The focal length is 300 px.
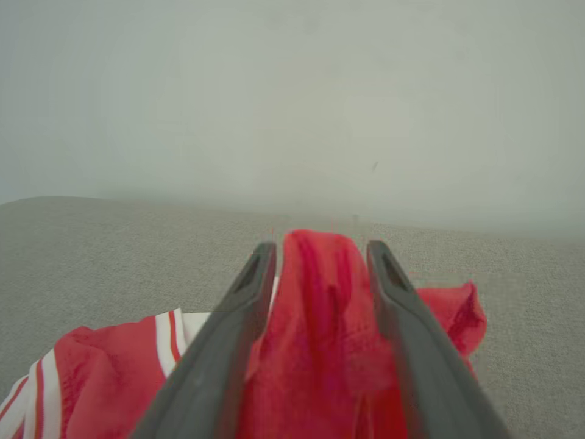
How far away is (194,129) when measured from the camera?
492 millimetres

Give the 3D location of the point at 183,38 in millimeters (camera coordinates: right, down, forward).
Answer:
(-140, -235, 419)

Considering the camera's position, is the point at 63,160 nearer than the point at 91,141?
No

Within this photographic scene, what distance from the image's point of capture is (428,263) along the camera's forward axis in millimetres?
221

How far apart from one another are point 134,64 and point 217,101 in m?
0.13

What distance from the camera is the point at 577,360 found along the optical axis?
13.4 centimetres

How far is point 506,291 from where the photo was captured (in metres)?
0.18

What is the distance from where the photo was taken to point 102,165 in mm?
617

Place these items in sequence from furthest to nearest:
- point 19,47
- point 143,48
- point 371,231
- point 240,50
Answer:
point 19,47
point 143,48
point 240,50
point 371,231

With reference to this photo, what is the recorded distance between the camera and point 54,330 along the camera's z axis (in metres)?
0.24

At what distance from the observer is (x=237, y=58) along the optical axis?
406mm

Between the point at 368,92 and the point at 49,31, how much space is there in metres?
0.49

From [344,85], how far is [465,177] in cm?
19.7

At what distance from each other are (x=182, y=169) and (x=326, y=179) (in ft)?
0.85

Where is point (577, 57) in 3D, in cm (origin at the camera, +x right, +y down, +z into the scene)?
(28.6, -16.7, 26.3)

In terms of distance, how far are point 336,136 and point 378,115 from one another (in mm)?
63

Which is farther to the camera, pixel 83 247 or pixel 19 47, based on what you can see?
pixel 19 47

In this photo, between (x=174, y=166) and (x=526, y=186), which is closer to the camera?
(x=526, y=186)

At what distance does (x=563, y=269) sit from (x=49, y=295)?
426 millimetres

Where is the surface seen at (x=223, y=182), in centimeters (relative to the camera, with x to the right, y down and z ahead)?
(-11.3, -6.2, 53.0)

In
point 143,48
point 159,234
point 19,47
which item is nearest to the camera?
point 159,234

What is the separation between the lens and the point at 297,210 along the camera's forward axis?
50.6 cm

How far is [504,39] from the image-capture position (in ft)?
0.93
